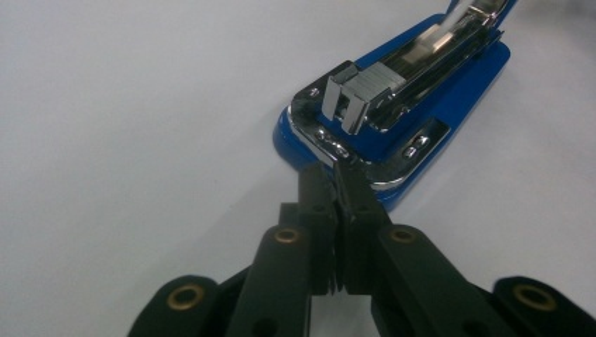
Along the viewing direction, how far away is the point at (x=464, y=52) in cm?
13.1 cm
Of the stapler at (x=392, y=106) and the point at (x=255, y=94), which has the smaller depth?
the stapler at (x=392, y=106)
Quick one: depth of the point at (x=353, y=282) in cm?
7.3 cm
Is the point at (x=543, y=163) less than 30 cm out from the lens?
yes
What's the depth of the point at (x=488, y=179) in this frame in cm?
12.8 cm
How far is it from the stapler at (x=392, y=106) over to the point at (x=353, y=282) in cm?
6.2 cm
Range to the point at (x=0, y=129) in cm?
11.8 cm
